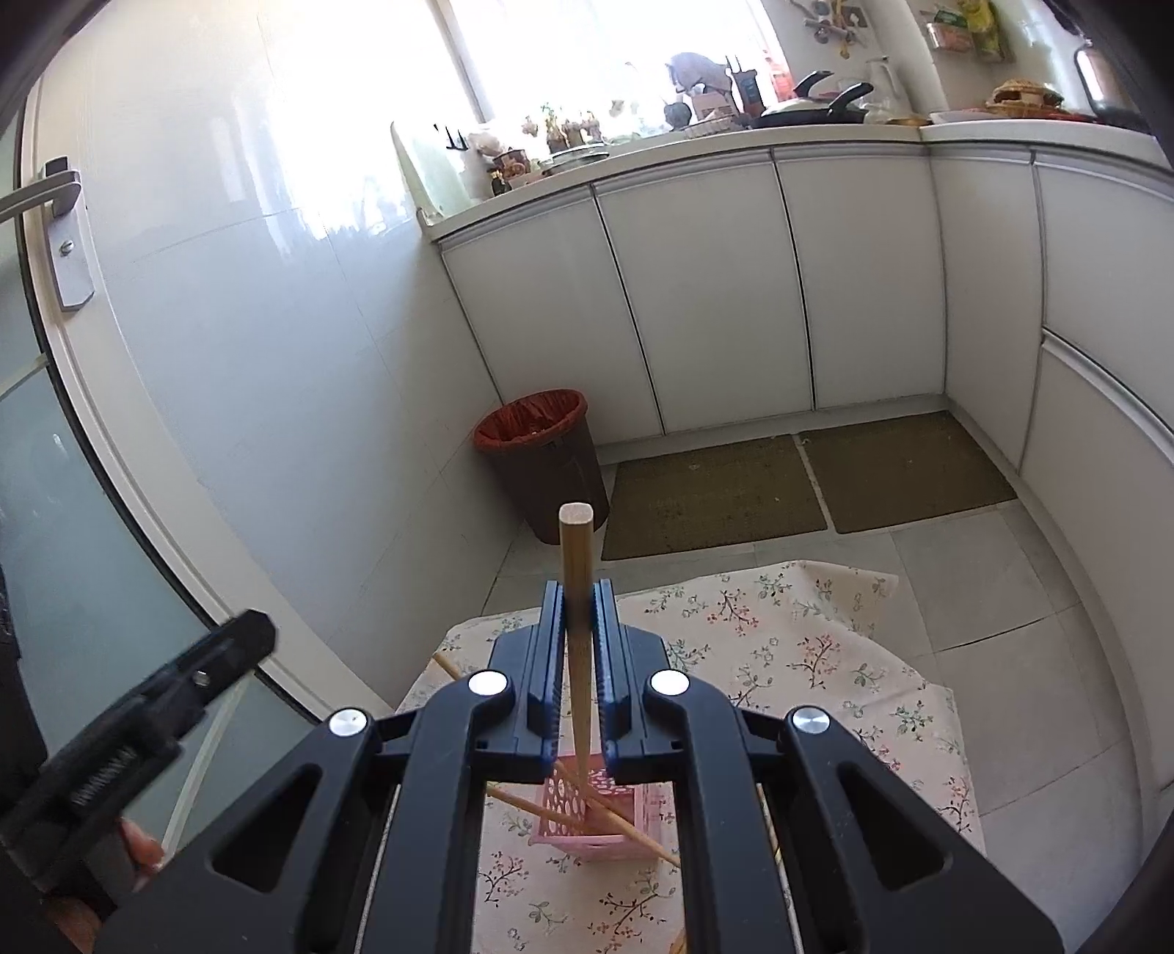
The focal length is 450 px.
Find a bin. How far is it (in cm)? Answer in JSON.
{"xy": [540, 448], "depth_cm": 90.2}
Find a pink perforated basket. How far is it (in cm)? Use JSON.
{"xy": [637, 803], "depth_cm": 24.4}
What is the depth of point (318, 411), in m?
0.606
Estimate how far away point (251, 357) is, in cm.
48.7
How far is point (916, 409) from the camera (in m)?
0.959
